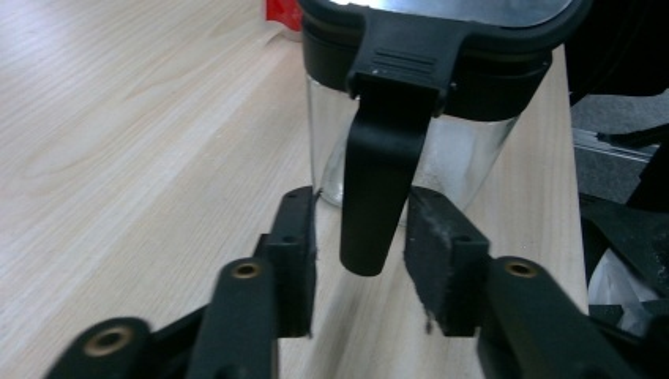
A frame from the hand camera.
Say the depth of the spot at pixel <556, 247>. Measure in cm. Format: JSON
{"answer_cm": 14.9}
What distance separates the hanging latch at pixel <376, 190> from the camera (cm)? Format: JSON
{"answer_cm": 7.9}
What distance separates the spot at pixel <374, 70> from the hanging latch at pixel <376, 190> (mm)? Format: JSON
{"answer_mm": 28}
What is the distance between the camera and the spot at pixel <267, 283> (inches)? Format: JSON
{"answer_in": 2.6}
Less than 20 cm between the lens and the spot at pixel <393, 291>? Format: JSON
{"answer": true}
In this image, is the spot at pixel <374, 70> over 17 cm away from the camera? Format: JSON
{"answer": false}
